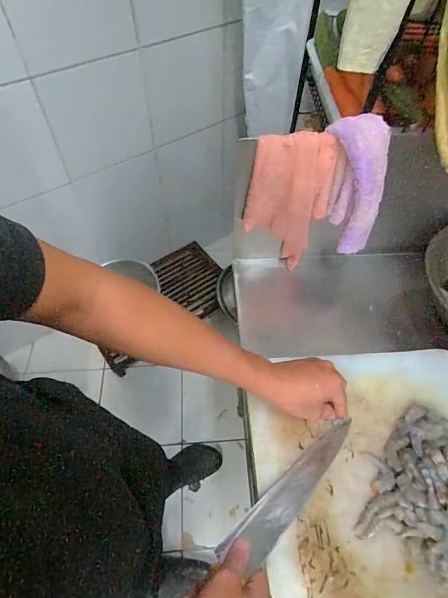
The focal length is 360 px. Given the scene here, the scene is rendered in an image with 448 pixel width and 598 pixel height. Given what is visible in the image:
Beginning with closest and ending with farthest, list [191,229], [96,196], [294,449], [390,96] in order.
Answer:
1. [294,449]
2. [390,96]
3. [96,196]
4. [191,229]

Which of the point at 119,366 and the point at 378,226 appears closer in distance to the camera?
the point at 378,226

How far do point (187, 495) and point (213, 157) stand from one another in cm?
126.8

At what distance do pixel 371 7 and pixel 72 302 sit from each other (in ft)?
1.83

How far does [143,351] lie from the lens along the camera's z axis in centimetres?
36.8

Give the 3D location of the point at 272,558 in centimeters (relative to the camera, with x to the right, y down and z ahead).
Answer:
(5.6, 30.1, 41.9)

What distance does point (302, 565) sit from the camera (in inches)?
16.35

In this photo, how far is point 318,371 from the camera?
450 millimetres

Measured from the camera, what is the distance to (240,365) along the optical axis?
40.8 centimetres

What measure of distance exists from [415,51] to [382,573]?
2.457 ft

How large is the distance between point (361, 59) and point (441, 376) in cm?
49.3

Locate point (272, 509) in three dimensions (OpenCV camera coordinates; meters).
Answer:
(0.057, 0.247, 0.424)

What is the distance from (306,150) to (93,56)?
0.86 m

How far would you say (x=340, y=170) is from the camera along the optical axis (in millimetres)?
538

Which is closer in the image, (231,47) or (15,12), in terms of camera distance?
(15,12)

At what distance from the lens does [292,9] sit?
992mm

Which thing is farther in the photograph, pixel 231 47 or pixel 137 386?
pixel 137 386

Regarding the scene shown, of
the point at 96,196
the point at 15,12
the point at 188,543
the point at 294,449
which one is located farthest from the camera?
the point at 96,196

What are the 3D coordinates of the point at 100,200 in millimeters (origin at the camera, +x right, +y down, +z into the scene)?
(-555, -440, 1616)

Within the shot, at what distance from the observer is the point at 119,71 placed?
3.643 ft

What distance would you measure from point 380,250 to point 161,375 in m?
0.98

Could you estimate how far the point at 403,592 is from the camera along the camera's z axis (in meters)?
0.41

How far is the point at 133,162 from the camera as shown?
4.775 ft
